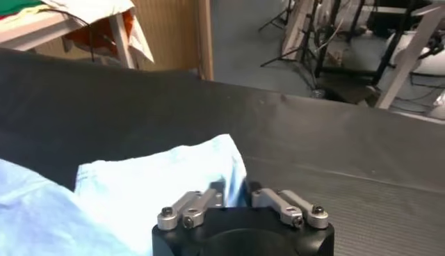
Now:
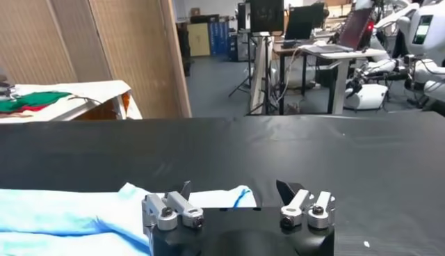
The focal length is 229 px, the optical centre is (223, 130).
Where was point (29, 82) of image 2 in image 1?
out of view
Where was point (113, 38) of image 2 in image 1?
out of view
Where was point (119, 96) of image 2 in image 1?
[118, 15]
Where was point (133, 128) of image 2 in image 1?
[105, 86]
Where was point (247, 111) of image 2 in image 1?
[278, 54]
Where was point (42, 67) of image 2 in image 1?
out of view
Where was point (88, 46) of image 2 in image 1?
out of view
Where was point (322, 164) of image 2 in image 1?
out of view
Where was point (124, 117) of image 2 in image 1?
[125, 46]
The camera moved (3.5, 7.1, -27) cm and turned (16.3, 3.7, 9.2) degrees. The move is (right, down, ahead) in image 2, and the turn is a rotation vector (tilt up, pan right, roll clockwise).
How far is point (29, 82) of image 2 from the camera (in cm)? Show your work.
In image 1: out of view, so can't triangulate
Depth: about 193.7 cm
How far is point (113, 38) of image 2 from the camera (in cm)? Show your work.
In image 1: out of view, so can't triangulate
Depth: about 169.7 cm
